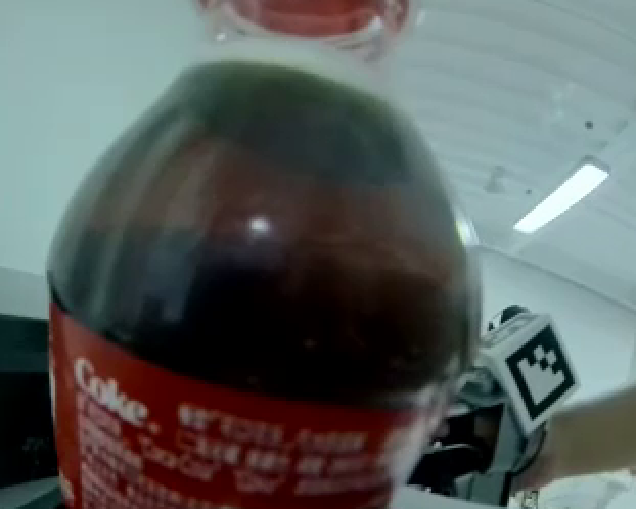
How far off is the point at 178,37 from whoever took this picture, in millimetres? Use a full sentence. The z-distance from the camera to the point at 178,37 is 869 millimetres.
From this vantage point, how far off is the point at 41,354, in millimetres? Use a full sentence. The camera is separated from the point at 41,354 by 127 millimetres.
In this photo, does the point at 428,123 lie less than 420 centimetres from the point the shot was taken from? yep
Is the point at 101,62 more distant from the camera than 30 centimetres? yep
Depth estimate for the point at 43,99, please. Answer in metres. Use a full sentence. Measured from the camera, the point at 43,99 is 0.495 metres away.
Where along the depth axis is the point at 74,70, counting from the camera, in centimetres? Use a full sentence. From the lens, the point at 74,70 is about 56.3 centimetres away.
